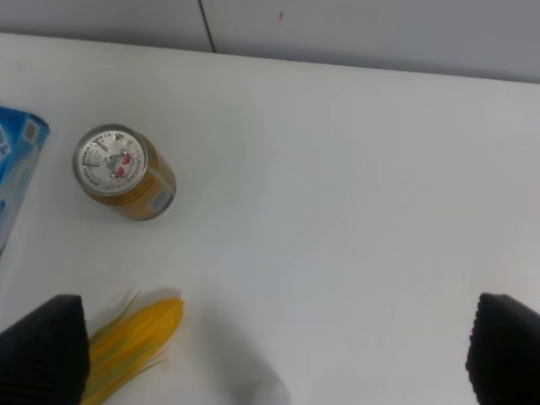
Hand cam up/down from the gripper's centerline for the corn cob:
Down.
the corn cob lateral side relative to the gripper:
Left.
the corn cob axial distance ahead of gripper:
250 millimeters.
